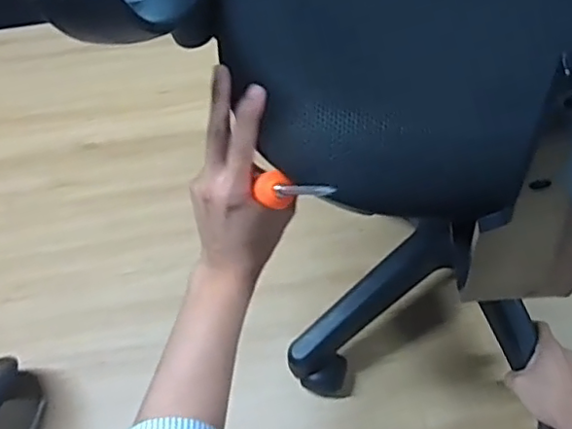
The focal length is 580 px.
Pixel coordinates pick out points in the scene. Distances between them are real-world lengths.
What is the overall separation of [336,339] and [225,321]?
0.926ft

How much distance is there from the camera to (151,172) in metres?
1.042

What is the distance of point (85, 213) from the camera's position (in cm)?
103.9

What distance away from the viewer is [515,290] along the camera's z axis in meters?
0.669

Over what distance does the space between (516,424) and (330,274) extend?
0.306 metres

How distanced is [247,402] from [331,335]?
15.0 cm

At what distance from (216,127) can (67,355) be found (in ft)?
1.790

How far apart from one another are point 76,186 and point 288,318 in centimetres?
48.0

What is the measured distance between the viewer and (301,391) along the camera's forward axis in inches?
30.85

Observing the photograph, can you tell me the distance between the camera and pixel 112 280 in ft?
3.111

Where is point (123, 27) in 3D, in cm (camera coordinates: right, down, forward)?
(-9.7, -11.7, 37.7)

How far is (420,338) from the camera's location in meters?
0.778

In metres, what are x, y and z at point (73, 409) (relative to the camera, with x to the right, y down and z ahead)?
(-0.266, 0.250, 0.841)

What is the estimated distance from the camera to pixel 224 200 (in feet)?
1.490

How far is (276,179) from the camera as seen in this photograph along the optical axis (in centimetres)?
44.3

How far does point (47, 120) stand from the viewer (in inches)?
46.65

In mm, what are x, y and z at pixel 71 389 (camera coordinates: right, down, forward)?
(-271, 227, 848)
